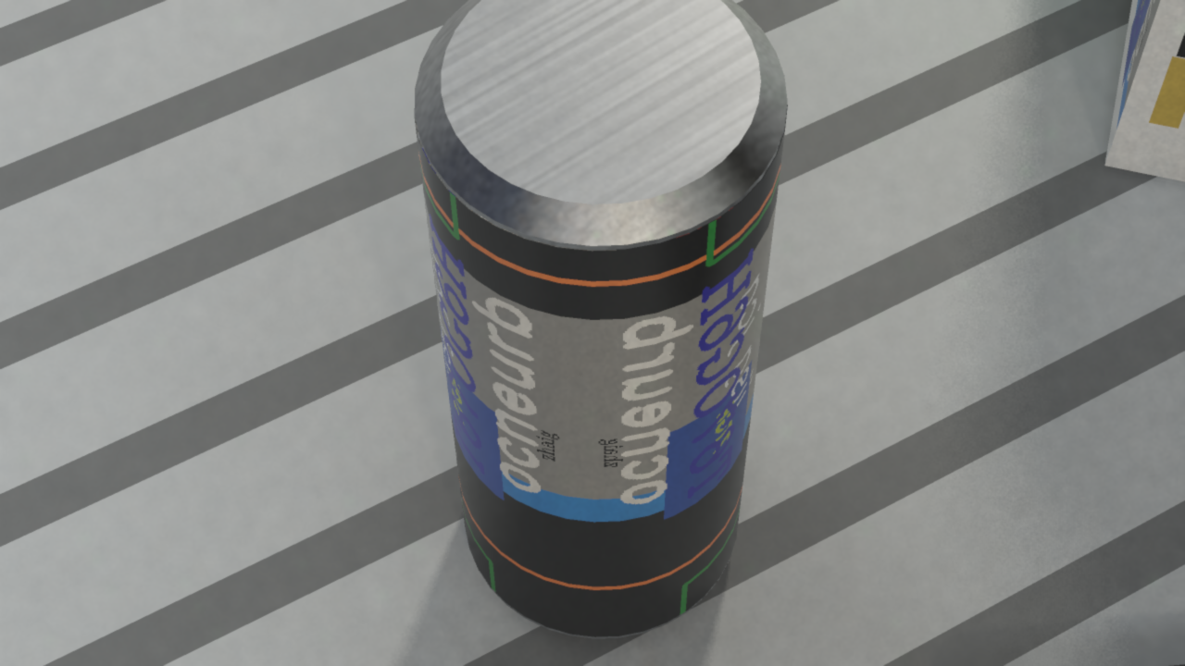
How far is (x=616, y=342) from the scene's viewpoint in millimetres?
292

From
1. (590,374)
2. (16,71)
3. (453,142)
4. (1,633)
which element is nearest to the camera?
(453,142)

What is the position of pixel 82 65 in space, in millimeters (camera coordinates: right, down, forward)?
(-116, -61, 460)

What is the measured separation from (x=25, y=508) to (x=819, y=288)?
6.62 inches

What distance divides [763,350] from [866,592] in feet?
0.190

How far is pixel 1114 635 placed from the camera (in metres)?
0.381

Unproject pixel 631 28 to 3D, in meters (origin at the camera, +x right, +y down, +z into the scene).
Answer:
(0.006, -0.044, 0.288)

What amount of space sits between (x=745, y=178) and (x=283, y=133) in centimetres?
19.6

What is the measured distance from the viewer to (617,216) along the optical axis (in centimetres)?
27.1

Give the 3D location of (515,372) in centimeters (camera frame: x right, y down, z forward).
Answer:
(-1.2, 0.6, 30.5)

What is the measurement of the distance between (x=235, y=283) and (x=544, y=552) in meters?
0.112

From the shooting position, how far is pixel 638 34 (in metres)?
0.287

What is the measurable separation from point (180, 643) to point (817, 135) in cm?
17.7

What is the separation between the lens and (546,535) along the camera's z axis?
345 millimetres

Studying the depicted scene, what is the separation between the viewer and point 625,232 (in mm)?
271

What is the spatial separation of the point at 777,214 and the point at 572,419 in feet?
0.454

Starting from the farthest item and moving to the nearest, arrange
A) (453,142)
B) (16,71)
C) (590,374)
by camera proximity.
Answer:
(16,71) → (590,374) → (453,142)

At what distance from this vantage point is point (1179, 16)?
1.311ft

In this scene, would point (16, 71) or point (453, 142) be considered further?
point (16, 71)

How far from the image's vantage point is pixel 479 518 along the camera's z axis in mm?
362

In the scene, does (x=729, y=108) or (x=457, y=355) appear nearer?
(x=729, y=108)

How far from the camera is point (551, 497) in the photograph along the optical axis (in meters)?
0.333
